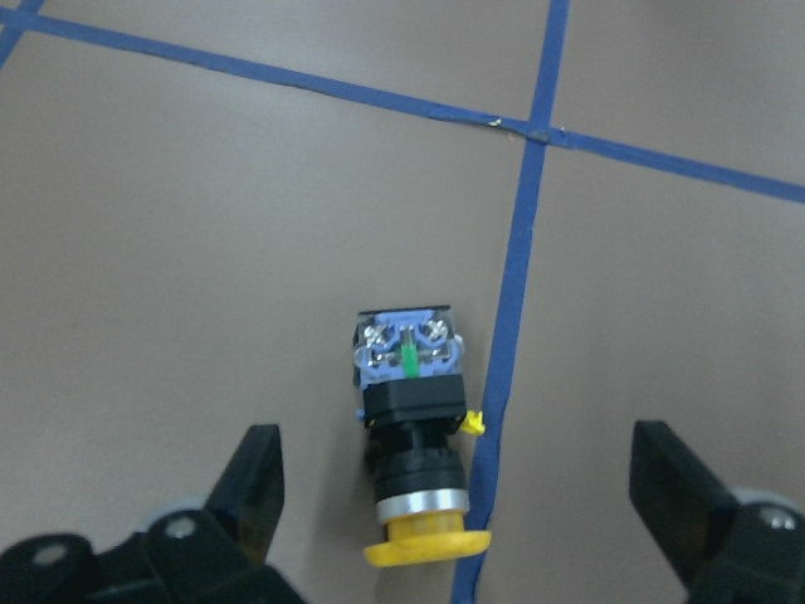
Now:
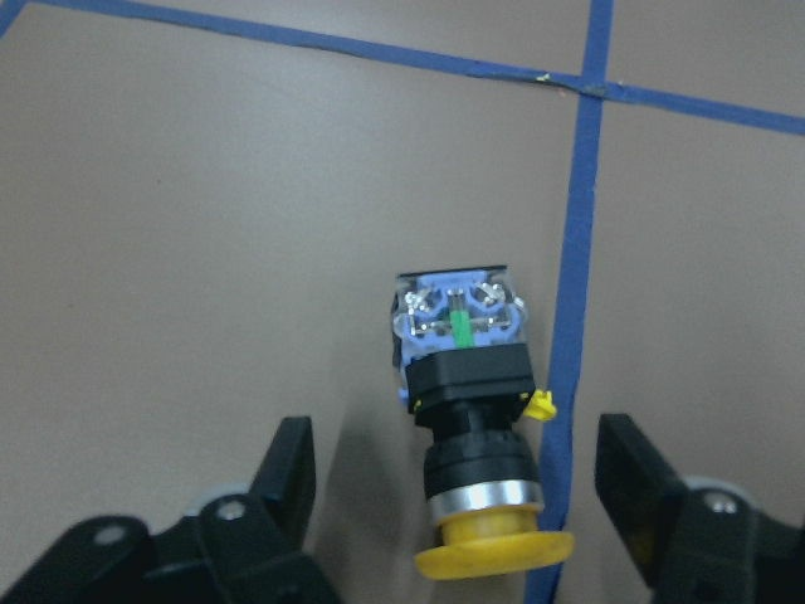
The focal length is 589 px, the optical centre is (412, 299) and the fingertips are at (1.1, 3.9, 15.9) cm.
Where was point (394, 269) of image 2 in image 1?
[357, 301]
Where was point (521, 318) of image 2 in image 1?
[459, 352]
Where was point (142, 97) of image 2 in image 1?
[134, 128]
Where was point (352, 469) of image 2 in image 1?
[315, 473]
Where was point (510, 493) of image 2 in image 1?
[441, 500]
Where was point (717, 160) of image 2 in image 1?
[641, 204]
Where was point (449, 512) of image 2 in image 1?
[392, 514]
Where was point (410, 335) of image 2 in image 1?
[367, 365]
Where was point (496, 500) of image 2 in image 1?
[430, 505]
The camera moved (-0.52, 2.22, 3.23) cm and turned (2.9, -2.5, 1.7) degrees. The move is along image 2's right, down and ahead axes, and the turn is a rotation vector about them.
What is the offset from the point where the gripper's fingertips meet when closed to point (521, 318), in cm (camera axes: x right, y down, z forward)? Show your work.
Same point in image 1: (459, 352)
Lens distortion: small
Without the rotation = (459, 352) rotated by (-2.9, 2.5, -1.7) degrees = (487, 381)
Shift in y = 381 - 318 = 63 px
Pixels from centre = 381 - 299 = 82 px
Depth = (focal length * move down - pixels from centre * move ahead) / shift = (589 * 2.22 - 82 * 3.23) / 63 = (1307.58 - 264.86) / 63 = 1042.72 / 63 = 16.6 cm
Right of the camera = (x - centre x) * depth / focal length = (521 - 412) * 16.6 / 589 = 3.1 cm
Down from the camera = (y - centre y) * depth / focal length = (318 - 299) * 16.6 / 589 = 0.5 cm
Offset = (right, down, depth) - fingertips = (3.1, 0.5, 16.6) - (1.1, 3.9, 15.9) = (2.0, -3.4, 0.7) cm
Between the fingers? no
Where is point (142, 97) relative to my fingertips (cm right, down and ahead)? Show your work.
Same point in image 1: (134, 128)
Lens distortion: small
Without the rotation = (134, 128) rotated by (-2.9, 2.5, -1.7) degrees = (164, 170)
Shift in y = 170 - 97 = 73 px
Pixels from centre = 170 - 299 = -129 px
Depth = (focal length * move down - pixels from centre * move ahead) / shift = (589 * 2.22 - (-129) * 3.23) / 73 = (1307.58 - (-416.67)) / 73 = 1724.25 / 73 = 23.6 cm
Right of the camera = (x - centre x) * depth / focal length = (142 - 412) * 23.6 / 589 = -10.8 cm
Down from the camera = (y - centre y) * depth / focal length = (97 - 299) * 23.6 / 589 = -8.1 cm
Offset = (right, down, depth) - fingertips = (-10.8, -8.1, 23.6) - (1.1, 3.9, 15.9) = (-11.9, -12.0, 7.7) cm
Between the fingers? no
